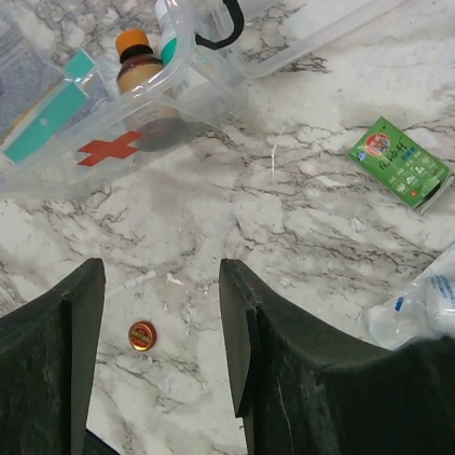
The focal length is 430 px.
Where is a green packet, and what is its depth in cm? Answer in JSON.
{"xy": [417, 177], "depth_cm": 26.9}
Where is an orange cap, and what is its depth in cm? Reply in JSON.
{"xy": [134, 37], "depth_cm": 35.5}
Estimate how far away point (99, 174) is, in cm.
37.3
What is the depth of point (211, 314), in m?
0.355
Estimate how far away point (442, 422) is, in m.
0.033
